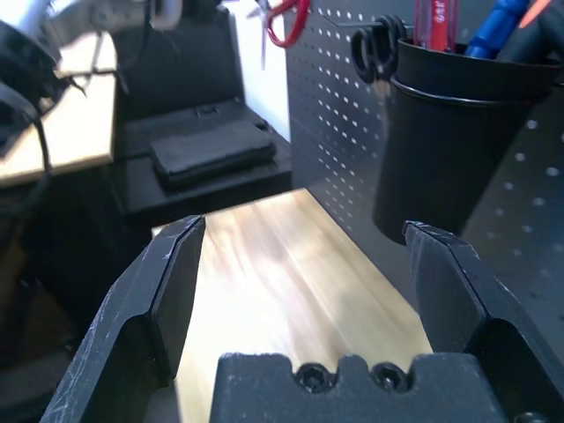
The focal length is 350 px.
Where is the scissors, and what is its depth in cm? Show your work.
Location: (374, 44)
Opposite edges: (379, 18), (379, 79)
Span in pixels = 79 − 18 = 61 px
True span ≈ 5.2 cm
Depth = focal length × true span ÷ span in pixels = 350 × 5.2 ÷ 61 = 29.8 cm
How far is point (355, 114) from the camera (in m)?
0.445
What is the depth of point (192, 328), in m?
0.432
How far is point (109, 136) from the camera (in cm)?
67.2
